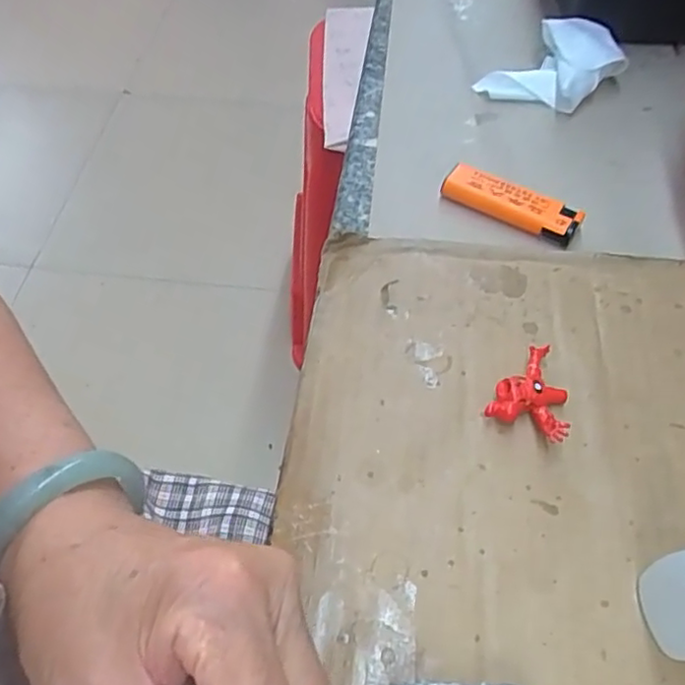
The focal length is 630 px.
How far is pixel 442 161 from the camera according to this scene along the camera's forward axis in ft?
1.355

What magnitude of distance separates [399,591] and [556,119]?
1.088 ft

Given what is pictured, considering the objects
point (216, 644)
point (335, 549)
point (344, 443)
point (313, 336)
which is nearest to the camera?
point (216, 644)

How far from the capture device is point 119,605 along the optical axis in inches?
6.58

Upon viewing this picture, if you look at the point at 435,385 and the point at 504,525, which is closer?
the point at 504,525

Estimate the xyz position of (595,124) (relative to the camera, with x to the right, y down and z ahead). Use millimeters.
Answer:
(172, -148, 435)

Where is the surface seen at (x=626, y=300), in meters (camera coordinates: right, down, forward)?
(0.148, -0.022, 0.328)

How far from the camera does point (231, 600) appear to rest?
0.528 feet

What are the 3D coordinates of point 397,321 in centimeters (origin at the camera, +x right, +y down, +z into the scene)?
(2.8, -1.1, 32.0)

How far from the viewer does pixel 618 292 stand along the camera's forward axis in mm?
330

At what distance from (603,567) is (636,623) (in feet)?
0.074

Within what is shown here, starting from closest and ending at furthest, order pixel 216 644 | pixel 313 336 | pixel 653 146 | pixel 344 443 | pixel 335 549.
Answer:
pixel 216 644
pixel 335 549
pixel 344 443
pixel 313 336
pixel 653 146

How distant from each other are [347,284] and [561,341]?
111 millimetres

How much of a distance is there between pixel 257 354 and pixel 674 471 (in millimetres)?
1086

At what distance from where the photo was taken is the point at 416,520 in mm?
261

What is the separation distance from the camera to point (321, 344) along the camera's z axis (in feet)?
1.028

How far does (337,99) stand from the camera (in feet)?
2.815

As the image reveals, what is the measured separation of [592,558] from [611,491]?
32 millimetres

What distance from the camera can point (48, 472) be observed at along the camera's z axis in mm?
211

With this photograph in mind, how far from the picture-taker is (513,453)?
0.278 m

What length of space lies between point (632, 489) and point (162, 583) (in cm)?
20.1

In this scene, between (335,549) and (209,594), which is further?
(335,549)

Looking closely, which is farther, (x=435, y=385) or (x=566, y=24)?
(x=566, y=24)
